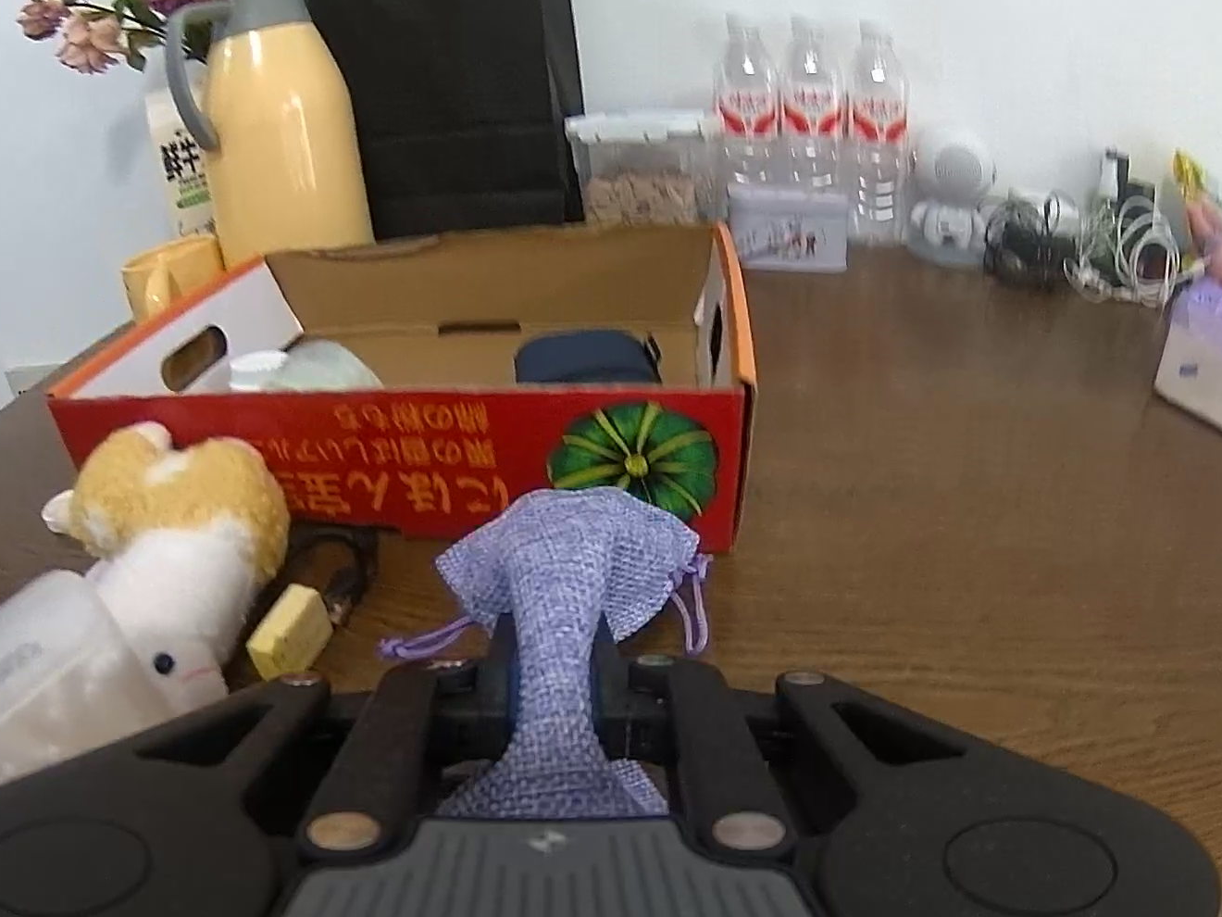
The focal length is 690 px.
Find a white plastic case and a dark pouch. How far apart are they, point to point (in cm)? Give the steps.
White plastic case: pixel (22, 679), depth ≈ 11.7 cm
Dark pouch: pixel (587, 359), depth ≈ 33.4 cm
Offset across the image ≈ 17.0 cm
Depth offset = 33.4 - 11.7 = 21.7 cm
Distance = √(offset across the image² + depth offset²) = √(17.0² + 21.7²) = 27.6 cm
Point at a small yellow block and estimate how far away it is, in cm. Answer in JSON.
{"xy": [291, 633], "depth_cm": 21.2}
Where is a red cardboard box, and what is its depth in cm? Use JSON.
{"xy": [402, 461], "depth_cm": 25.3}
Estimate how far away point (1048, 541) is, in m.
0.236
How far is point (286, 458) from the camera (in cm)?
26.3
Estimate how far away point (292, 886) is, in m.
0.047
